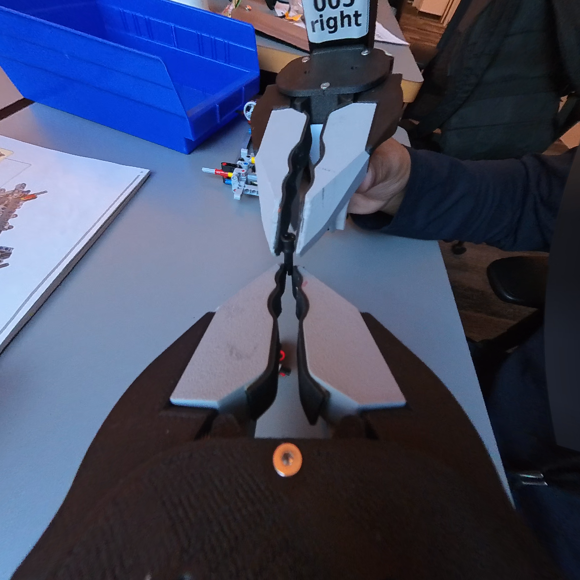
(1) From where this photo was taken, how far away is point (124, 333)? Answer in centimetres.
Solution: 19.0 centimetres.
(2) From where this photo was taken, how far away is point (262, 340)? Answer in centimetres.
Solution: 8.3 centimetres.
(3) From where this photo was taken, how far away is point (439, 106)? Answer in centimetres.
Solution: 84.6 centimetres.
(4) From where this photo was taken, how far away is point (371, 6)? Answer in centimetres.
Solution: 14.6 centimetres.
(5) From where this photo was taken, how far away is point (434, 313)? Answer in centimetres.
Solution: 24.2 centimetres.
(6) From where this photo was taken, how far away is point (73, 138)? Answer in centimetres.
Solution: 31.6 centimetres.
